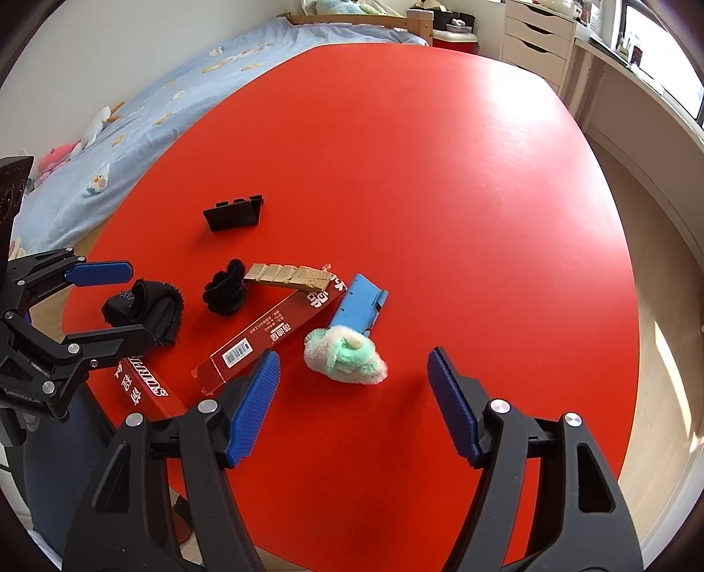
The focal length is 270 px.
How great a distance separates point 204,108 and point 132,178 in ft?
0.76

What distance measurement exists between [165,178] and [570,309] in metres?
0.39

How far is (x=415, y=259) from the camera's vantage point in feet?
0.50

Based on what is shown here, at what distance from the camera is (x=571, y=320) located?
123 mm

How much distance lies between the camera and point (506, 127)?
0.709 feet

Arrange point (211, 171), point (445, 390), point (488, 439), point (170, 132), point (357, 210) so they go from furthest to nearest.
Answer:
point (170, 132)
point (211, 171)
point (357, 210)
point (445, 390)
point (488, 439)

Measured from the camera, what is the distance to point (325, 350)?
0.11 metres

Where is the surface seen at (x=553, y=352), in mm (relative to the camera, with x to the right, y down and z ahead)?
(113, 38, 117)

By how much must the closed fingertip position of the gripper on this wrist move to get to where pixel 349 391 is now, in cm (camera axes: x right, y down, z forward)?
(-0.2, 1.5, -0.5)

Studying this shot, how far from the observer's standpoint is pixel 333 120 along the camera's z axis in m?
0.24

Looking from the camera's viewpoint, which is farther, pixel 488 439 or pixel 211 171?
pixel 211 171

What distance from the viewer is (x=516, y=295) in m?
0.14

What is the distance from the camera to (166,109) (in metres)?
0.57

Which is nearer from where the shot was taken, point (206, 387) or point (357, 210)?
point (206, 387)

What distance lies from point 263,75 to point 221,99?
170 mm

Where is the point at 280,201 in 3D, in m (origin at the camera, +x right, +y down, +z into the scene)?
(-0.052, -0.062, 0.188)

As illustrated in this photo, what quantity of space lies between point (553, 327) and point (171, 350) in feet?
0.76

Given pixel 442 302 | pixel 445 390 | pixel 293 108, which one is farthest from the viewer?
pixel 293 108

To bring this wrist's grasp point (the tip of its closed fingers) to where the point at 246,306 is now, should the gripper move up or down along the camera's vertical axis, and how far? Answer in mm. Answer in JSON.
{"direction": "up", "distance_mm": 24}

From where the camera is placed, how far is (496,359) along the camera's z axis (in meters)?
0.12

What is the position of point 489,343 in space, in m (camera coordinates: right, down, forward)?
(0.072, 0.030, 0.126)

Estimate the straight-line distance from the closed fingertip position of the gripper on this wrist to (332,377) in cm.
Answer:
1.5

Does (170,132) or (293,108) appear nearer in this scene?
(293,108)

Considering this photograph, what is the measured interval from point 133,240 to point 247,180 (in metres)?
0.13

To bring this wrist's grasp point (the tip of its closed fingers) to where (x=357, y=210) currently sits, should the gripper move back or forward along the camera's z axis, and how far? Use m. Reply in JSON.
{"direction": "forward", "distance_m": 0.046}

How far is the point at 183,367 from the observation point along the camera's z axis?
136 mm

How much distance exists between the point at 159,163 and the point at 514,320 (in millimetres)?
401
